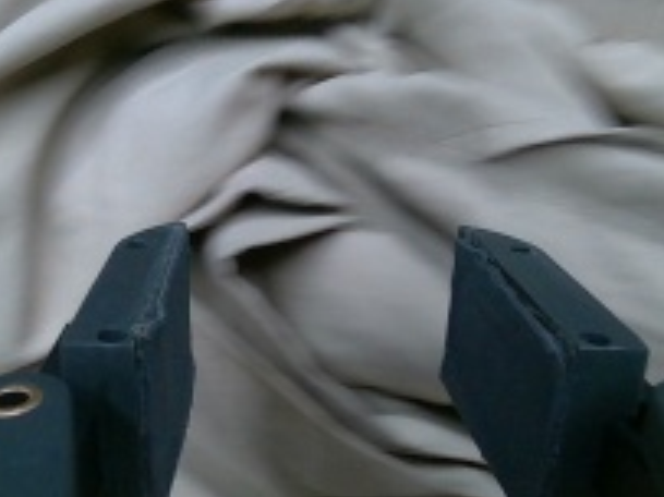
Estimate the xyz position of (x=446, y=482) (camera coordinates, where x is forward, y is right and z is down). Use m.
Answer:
(0.135, 0.021, 0.044)

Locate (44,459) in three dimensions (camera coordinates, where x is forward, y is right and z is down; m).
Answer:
(0.058, -0.025, 0.018)

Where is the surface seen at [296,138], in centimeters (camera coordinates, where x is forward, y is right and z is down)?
(18.0, -0.9, -2.8)

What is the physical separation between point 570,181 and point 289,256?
0.066 metres

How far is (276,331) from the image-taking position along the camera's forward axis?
158 millimetres

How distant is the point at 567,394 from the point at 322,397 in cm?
8.2

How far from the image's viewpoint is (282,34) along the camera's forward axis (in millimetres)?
197

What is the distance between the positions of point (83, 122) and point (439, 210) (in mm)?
95

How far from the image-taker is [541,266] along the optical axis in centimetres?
9.4

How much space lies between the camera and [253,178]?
0.559ft

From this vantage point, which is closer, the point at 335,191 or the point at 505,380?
the point at 505,380

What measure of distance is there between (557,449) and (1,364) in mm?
132

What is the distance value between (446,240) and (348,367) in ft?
0.126

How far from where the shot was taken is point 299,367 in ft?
0.503

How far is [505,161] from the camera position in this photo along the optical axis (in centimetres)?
17.1

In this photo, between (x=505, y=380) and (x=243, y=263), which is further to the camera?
(x=243, y=263)

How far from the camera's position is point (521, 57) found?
183 millimetres

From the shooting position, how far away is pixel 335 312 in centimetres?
15.9

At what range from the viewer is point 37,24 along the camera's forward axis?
0.576 feet

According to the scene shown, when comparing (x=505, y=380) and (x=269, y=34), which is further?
(x=269, y=34)
